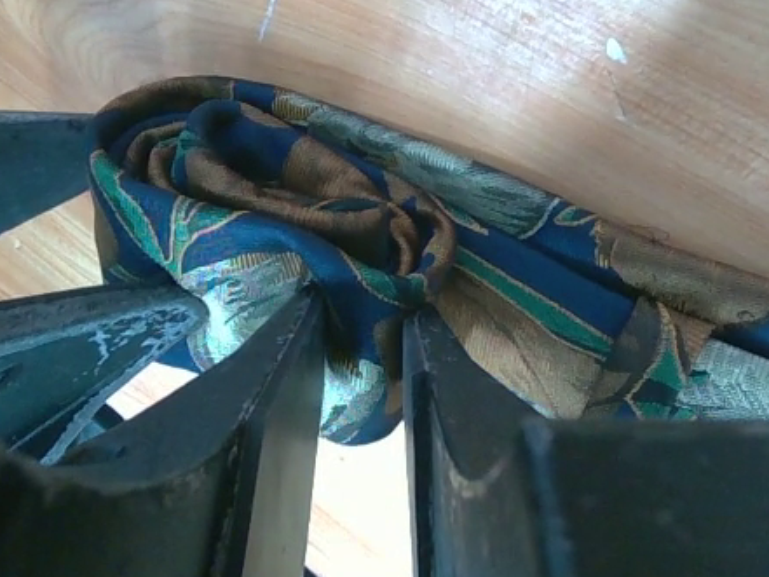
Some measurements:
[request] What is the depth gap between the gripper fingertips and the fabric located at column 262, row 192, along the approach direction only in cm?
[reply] 1.2 cm
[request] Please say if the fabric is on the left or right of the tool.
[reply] left
